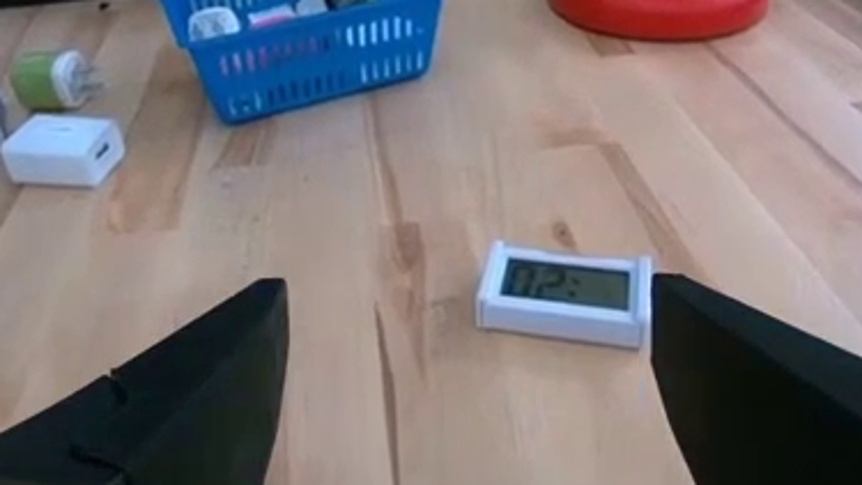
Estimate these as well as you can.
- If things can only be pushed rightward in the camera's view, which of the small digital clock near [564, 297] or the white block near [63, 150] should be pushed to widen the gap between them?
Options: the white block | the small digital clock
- the small digital clock
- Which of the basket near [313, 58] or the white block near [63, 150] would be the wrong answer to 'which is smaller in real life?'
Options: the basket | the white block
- the basket
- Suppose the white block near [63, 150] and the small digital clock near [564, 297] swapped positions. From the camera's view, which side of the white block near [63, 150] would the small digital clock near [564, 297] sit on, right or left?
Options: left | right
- left
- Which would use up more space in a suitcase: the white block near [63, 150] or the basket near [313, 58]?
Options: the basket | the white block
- the basket
